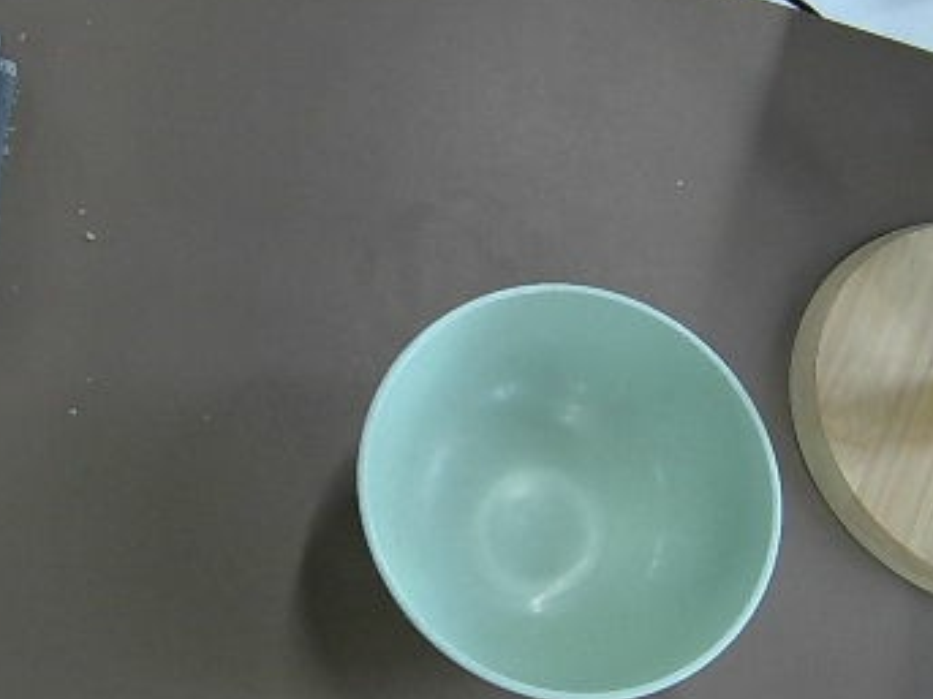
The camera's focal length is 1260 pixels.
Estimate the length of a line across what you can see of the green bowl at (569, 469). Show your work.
Actual span ~ 13.3 cm
Edge pixels: (415, 340), (723, 648)
Apparent span = sqrt((723 - 415)**2 + (648 - 340)**2) = 436 px
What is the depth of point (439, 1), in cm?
50.7
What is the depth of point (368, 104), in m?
0.490
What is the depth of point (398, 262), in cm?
47.1
